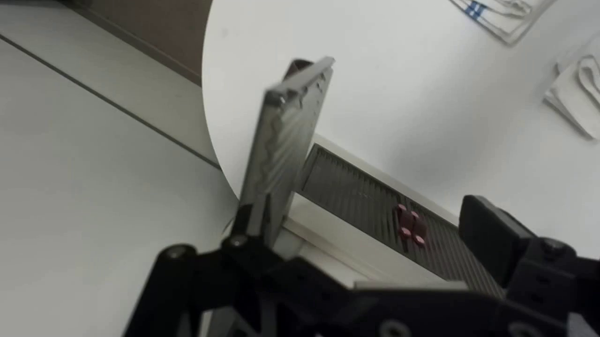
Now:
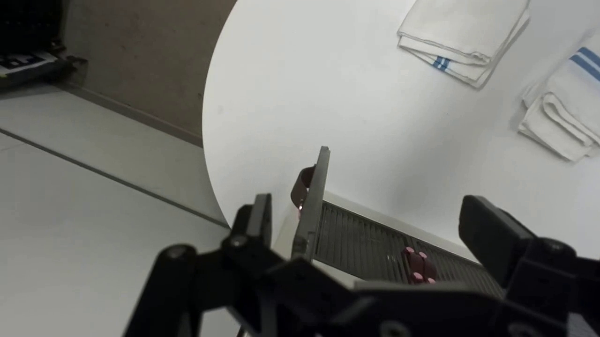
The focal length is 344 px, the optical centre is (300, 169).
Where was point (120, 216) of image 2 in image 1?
[109, 138]
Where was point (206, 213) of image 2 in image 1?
[200, 152]
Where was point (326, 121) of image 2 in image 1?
[337, 61]
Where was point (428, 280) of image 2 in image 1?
[416, 237]
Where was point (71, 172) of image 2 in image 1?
[65, 87]
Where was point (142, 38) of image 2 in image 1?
out of view
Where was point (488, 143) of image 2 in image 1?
[507, 109]
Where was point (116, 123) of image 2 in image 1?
[120, 49]
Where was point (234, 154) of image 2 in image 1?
[233, 85]
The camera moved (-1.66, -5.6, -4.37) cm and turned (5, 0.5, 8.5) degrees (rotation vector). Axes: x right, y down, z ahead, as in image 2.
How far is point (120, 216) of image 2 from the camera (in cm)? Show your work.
In image 1: (109, 138)
Lens distortion: small
With the camera's turn undone = (109, 138) rotated by (-5, -0.5, -8.5) degrees = (105, 197)
Parallax in y = 197 - 216 = -19 px
Pixels from centre = 197 - 169 = 28 px
Depth = (focal length × move down - pixels from centre × move ahead) / parallax = (344 × (-5.6) - 28 × (-4.37)) / (-19) = (-1926.4 - (-122.36)) / (-19) = -1804.04 / (-19) = 94.9 cm
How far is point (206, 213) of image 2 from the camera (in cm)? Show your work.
In image 1: (200, 152)
Lens distortion: small
With the camera's turn undone = (200, 152) rotated by (-5, -0.5, -8.5) degrees = (197, 197)
Parallax in y = 197 - 213 = -16 px
Pixels from centre = 197 - 169 = 28 px
Depth = (focal length × move down - pixels from centre × move ahead) / parallax = (344 × (-5.6) - 28 × (-4.37)) / (-16) = (-1926.4 - (-122.36)) / (-16) = -1804.04 / (-16) = 112.8 cm
